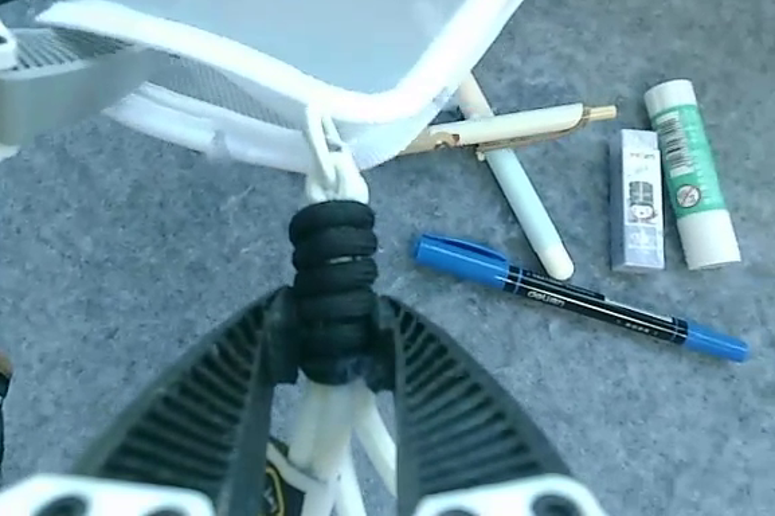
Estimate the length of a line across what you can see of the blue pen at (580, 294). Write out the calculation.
Real size: about 13.9 cm
Edges: (414, 244), (747, 346)
Size in pixels = sqrt((747 - 414)^2 + (346 - 244)^2) = 348 px
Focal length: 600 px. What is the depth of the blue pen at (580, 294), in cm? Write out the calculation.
Distance = focal length * real size / size in pixels = 600 * 13.9 / 348 = 24.0 cm
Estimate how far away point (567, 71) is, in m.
0.287
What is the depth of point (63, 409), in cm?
24.7
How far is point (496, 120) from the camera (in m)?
0.260
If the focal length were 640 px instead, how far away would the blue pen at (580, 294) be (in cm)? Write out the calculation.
Distance = focal length * real size / size in pixels = 640 * 13.9 / 348 = 25.6 cm
